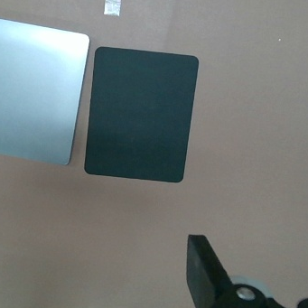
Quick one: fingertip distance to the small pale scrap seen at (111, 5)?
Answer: 17.1 inches
